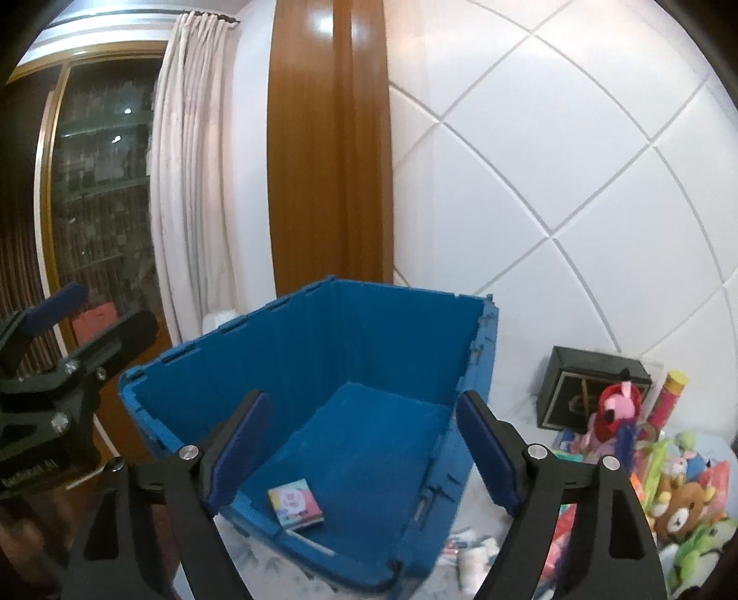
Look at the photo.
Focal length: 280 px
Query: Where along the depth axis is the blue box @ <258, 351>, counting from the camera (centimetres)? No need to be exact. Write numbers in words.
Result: fifty-one centimetres
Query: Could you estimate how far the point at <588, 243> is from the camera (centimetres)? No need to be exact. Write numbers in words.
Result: fifty-two centimetres
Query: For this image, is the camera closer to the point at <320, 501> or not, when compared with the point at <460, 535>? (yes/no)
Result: no
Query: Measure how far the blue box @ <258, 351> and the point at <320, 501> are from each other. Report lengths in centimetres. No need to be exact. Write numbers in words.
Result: thirty-one centimetres
